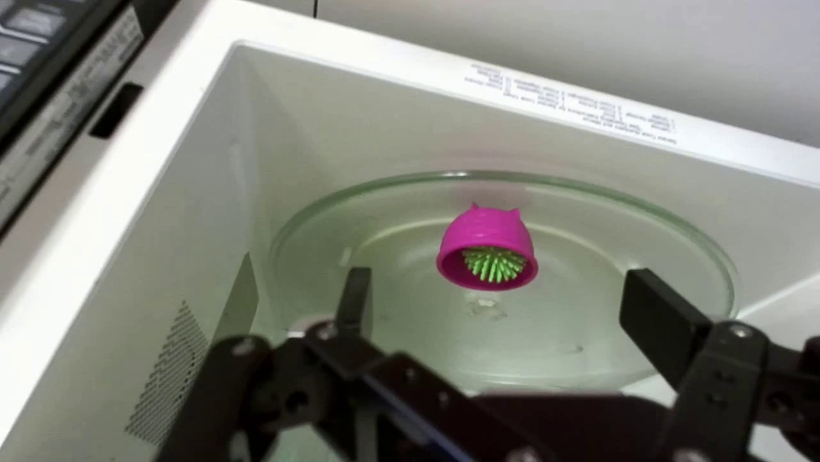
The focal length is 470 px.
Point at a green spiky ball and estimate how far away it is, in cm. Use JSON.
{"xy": [496, 264], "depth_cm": 28.8}
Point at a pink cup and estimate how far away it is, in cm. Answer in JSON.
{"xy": [485, 226], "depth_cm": 27.4}
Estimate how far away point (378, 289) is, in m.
0.41
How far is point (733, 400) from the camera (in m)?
0.09
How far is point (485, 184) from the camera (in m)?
0.27
